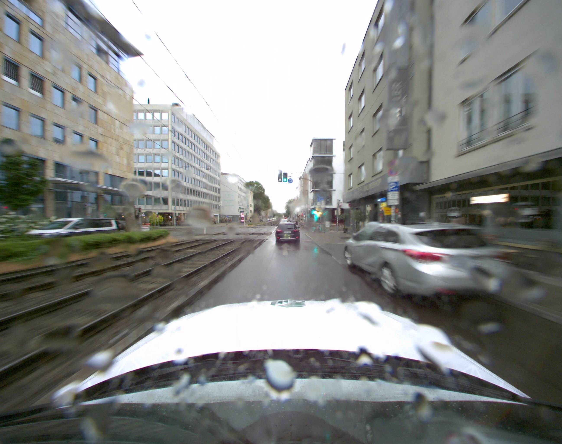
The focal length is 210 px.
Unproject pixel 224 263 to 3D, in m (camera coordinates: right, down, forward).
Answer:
(-1.96, 1.43, 7.43)

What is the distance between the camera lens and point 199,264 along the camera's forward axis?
8475 mm

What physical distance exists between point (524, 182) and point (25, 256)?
15.6 meters

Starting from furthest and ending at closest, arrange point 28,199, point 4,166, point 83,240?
point 28,199 > point 4,166 > point 83,240

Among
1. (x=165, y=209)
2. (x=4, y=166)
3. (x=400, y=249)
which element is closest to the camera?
(x=400, y=249)

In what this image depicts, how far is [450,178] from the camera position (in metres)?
7.27

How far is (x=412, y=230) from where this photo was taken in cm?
397

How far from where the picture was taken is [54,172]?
19.0 m

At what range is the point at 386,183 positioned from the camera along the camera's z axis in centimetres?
892

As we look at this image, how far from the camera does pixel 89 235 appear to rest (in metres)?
10.2

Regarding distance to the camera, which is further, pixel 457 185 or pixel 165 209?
pixel 165 209

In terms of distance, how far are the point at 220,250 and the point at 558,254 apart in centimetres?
1271

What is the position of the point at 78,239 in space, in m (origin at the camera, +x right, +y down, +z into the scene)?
(-8.75, 0.73, 9.31)

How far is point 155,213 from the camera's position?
148 feet

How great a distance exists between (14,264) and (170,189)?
47568mm

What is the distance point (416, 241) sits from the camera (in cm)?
371

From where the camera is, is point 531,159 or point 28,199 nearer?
point 531,159

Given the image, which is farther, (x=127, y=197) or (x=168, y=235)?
(x=127, y=197)

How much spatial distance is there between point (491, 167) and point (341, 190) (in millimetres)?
35934

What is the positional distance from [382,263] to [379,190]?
10.6 metres

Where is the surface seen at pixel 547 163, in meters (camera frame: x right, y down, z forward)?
(6.22, -1.35, 4.78)

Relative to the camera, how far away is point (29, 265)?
7.02m

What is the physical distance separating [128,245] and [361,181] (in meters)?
17.2
